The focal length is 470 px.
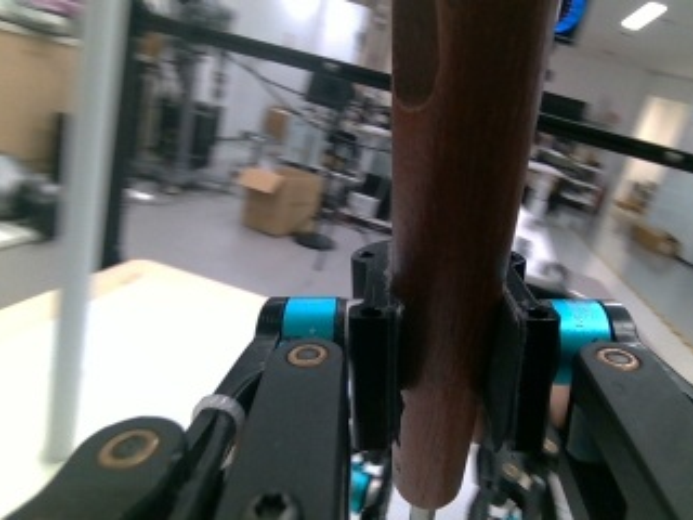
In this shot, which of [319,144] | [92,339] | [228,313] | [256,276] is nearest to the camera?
[92,339]

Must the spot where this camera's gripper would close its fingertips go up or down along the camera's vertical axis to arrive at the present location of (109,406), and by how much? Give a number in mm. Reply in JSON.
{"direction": "down", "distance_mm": 112}

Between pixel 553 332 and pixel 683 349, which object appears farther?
pixel 683 349

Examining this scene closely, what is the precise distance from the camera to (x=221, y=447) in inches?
2.46

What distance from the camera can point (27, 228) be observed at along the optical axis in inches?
83.36

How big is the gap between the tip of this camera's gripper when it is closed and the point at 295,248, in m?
2.86

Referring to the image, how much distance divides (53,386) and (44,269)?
1857mm

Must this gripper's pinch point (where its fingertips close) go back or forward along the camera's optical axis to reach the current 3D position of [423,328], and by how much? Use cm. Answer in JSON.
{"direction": "back", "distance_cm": 2.7}

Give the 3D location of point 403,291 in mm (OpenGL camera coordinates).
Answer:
(11, -6, -85)

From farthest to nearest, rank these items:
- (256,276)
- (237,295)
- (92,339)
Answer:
(256,276)
(237,295)
(92,339)

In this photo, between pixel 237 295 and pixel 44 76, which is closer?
pixel 237 295

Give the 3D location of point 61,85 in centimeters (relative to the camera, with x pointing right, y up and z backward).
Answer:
(-167.3, 103.2, -291.8)

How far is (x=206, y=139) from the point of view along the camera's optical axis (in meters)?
3.69

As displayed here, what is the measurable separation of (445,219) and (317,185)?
121.59 inches

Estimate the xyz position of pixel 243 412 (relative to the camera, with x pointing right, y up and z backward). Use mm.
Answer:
(-15, -22, -70)

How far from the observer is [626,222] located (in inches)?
181.31

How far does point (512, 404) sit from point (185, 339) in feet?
1.65

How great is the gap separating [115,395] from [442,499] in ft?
1.25

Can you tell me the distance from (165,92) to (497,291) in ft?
12.07

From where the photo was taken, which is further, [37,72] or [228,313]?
[37,72]

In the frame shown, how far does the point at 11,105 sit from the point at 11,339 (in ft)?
9.03

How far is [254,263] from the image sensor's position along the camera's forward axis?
2575mm

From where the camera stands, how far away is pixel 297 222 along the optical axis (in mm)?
3092

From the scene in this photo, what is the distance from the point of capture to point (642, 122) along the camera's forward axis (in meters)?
4.38

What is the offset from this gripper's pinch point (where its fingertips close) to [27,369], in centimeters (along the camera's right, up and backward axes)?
(-29.2, -8.6, -31.4)

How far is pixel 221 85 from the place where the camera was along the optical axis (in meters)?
3.73

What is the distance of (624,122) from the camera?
4.45 m
